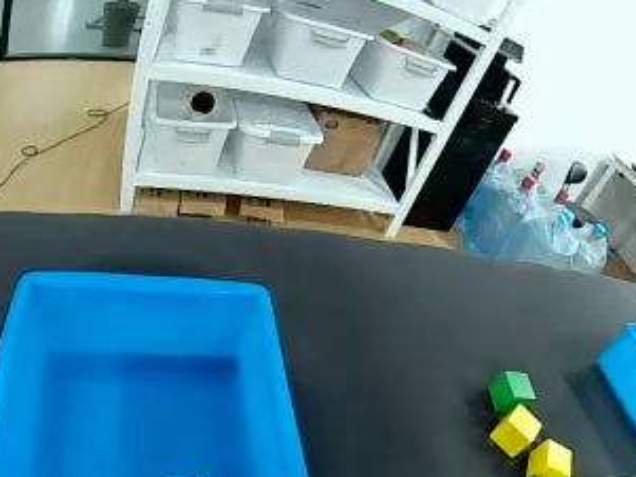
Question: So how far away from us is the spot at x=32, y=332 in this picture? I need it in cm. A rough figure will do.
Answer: Looks like 24 cm.

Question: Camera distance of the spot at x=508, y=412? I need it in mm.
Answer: Roughly 360 mm from the viewpoint.

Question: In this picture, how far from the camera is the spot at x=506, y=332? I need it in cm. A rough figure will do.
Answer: The depth is 47 cm.

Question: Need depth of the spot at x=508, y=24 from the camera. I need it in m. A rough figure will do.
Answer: Close to 1.37 m.

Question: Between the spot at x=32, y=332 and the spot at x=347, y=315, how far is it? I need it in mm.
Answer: Somewhere around 270 mm.

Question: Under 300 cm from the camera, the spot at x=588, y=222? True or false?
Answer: True.

